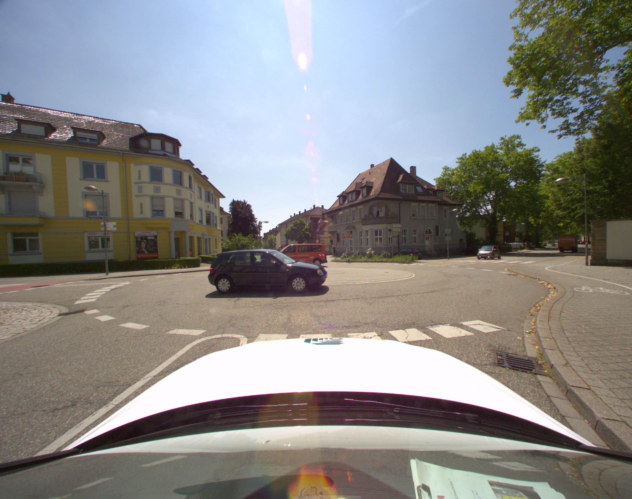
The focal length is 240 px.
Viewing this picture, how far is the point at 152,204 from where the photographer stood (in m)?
23.8

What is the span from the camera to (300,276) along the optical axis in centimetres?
760

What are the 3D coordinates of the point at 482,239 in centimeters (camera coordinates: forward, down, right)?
(4723, -179, 3247)

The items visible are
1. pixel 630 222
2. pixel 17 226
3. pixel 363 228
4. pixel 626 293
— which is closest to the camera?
pixel 626 293

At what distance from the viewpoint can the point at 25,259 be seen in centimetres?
2002

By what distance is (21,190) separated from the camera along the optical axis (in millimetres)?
19840

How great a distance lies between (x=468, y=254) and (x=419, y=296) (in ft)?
125

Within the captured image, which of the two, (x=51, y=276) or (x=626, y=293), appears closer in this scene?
(x=626, y=293)

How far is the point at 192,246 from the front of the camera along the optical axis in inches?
1151

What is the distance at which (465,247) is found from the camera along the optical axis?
42046 millimetres

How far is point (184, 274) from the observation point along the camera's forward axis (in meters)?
16.1

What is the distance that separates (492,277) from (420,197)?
26.3 m

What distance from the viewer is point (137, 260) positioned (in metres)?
22.0

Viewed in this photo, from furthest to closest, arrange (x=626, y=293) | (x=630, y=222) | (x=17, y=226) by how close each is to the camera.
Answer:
(x=17, y=226)
(x=630, y=222)
(x=626, y=293)

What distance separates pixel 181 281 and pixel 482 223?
53.8 metres

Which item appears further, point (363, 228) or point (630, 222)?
point (363, 228)

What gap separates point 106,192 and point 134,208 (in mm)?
2503

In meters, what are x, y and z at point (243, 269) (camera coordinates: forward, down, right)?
(7.78, 0.68, -2.52)

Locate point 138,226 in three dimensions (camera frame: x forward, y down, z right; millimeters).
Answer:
(23539, -2080, -18089)

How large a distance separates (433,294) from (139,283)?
13.4 m

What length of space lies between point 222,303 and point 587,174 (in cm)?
2293

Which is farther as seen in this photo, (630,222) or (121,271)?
(121,271)

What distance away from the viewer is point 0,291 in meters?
10.5
